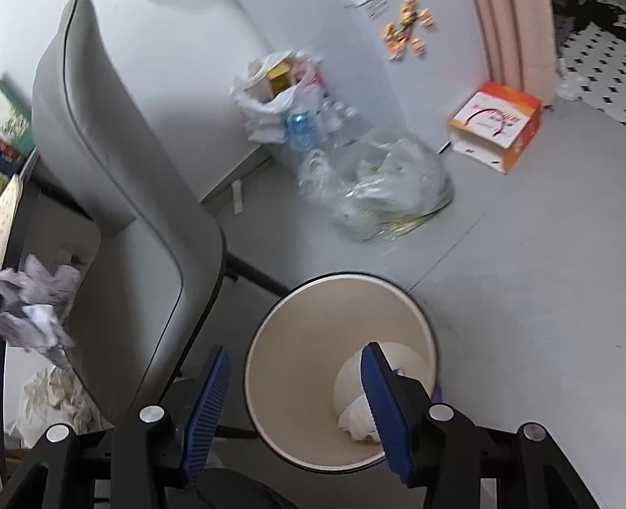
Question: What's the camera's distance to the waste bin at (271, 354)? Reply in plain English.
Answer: It's roughly 17.1 inches from the lens.

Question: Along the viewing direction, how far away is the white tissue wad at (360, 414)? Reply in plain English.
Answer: Depth: 20.1 inches.

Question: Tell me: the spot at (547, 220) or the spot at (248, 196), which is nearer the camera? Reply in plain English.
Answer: It's the spot at (547, 220).

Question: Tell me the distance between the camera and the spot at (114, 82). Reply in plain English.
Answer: Roughly 13.8 inches.

